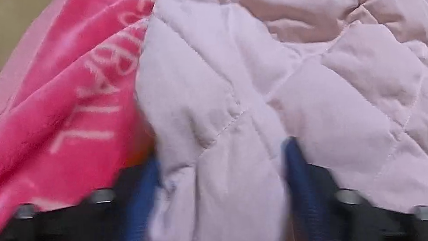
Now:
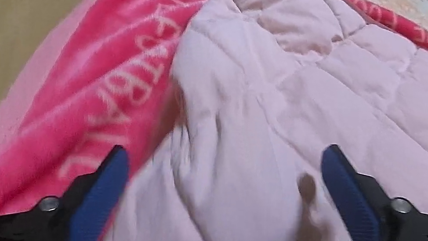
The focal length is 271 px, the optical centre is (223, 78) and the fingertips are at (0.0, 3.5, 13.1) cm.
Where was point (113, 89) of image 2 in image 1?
[99, 61]
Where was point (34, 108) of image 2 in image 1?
[24, 90]
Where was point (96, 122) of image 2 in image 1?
[85, 93]
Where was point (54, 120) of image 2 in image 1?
[43, 95]
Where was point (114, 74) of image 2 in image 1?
[100, 47]
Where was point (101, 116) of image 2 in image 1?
[89, 87]
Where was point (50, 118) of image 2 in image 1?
[39, 94]
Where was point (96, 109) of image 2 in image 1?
[84, 81]
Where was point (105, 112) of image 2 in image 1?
[93, 83]
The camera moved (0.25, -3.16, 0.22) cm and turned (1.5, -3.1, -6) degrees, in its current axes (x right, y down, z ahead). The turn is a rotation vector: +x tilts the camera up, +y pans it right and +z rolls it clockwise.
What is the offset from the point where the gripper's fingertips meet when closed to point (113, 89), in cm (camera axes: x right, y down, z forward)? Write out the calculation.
Same point in image 1: (99, 61)
Lens distortion: too large to triangulate
Estimated depth ≈ 23.7 cm
Right of the camera ≈ -10.2 cm
Down from the camera ≈ 1.0 cm
Offset = (right, down, depth) - fingertips = (-10.2, 1.0, 23.7) - (0.0, 3.5, 13.1) = (-10.2, -2.5, 10.6) cm
Between the fingers? no
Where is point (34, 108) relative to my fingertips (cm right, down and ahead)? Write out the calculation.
Same point in image 1: (24, 90)
Lens distortion: too large to triangulate
Estimated depth ≈ 21.9 cm
Right of the camera ≈ -18.6 cm
Down from the camera ≈ 3.0 cm
Offset = (right, down, depth) - fingertips = (-18.6, 3.0, 21.9) - (0.0, 3.5, 13.1) = (-18.6, -0.5, 8.8) cm
Between the fingers? no
